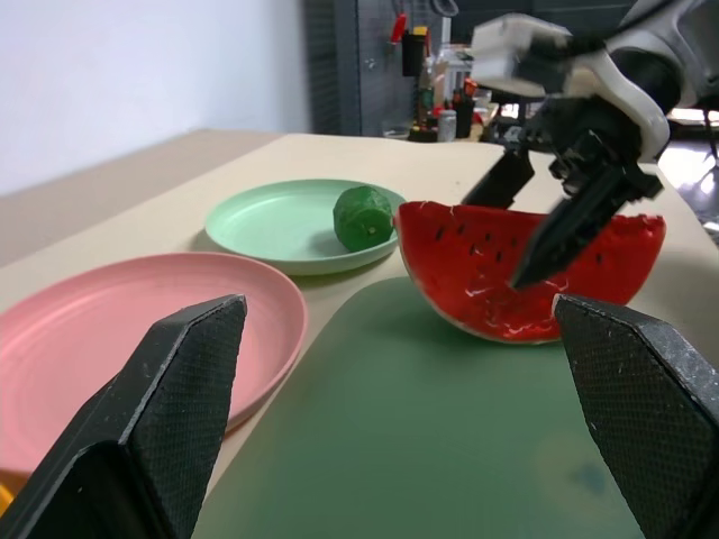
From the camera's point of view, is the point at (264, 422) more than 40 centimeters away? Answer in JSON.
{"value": false}

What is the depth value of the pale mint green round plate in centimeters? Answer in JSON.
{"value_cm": 45.1}

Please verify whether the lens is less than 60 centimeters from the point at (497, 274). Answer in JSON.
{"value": true}

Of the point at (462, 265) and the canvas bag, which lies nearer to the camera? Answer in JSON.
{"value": null}

